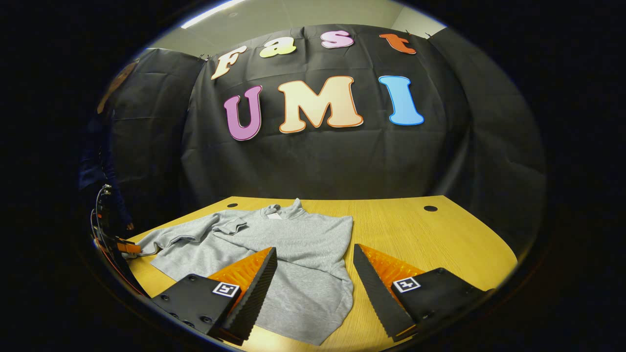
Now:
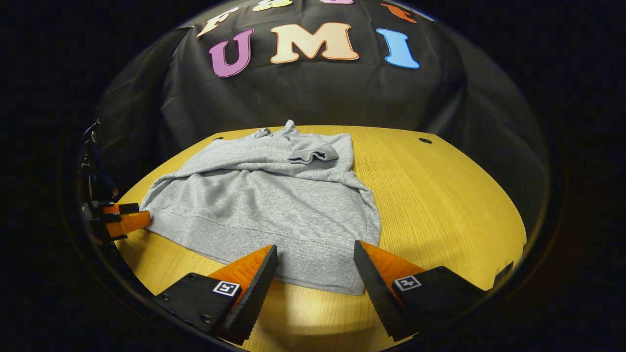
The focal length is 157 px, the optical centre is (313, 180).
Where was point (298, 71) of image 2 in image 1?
[305, 143]
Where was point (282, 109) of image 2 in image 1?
[293, 181]
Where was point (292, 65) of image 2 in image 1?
[300, 135]
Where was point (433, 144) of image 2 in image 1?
[437, 211]
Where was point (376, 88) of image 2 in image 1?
[381, 157]
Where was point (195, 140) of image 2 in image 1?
[213, 198]
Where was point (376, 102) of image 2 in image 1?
[382, 172]
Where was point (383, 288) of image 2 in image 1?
on the gripper
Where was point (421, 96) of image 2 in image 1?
[427, 156]
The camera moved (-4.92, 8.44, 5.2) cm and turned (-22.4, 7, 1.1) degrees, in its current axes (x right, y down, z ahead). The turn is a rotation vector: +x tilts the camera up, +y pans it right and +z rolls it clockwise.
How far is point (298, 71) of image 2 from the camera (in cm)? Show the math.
Same point in image 1: (305, 143)
Lens distortion: too large to triangulate
Estimated depth ≈ 49.9 cm
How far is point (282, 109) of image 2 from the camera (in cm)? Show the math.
Same point in image 1: (293, 181)
Lens distortion: too large to triangulate
Estimated depth ≈ 62.1 cm
